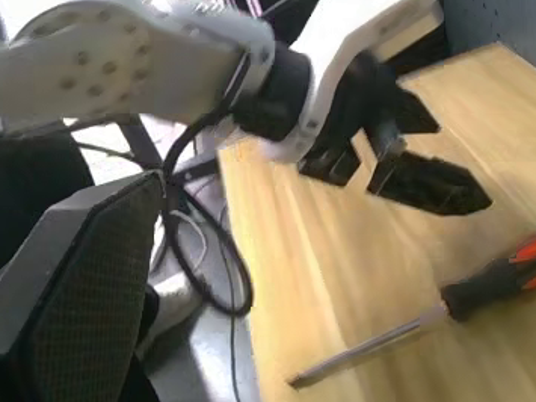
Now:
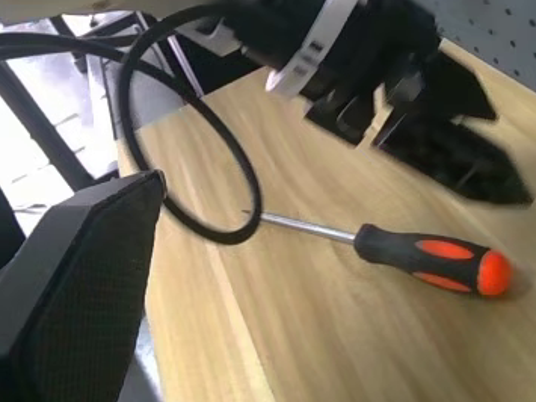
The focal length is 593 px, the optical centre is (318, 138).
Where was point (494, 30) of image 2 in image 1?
out of view
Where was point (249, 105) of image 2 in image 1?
hidden
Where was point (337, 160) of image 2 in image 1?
hidden
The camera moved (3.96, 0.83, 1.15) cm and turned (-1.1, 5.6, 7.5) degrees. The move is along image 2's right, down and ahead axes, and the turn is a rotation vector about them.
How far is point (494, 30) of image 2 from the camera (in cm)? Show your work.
In image 1: out of view, so can't triangulate
Depth by eye: about 43.0 cm
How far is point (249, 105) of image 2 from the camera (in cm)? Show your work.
In image 1: hidden, so can't triangulate
Depth by eye: about 53.2 cm
